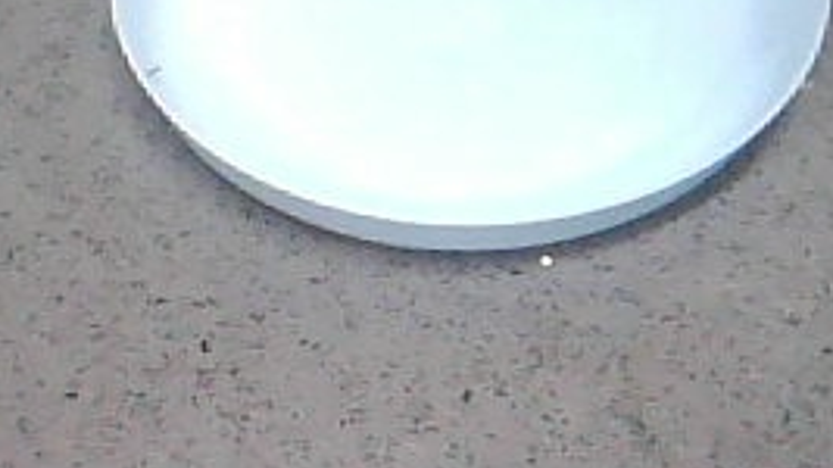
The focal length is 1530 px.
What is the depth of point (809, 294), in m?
0.356
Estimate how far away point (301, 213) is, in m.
0.365
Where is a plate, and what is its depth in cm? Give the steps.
Pixel: (441, 17)
Opposite edges: (113, 17), (825, 17)
Apparent size = 825 - 113 = 712 px
Physical size: about 17.9 cm
Distance = focal length * physical size / apparent size = 1530 * 17.9 / 712 = 38.5 cm
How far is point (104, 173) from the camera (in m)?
0.388
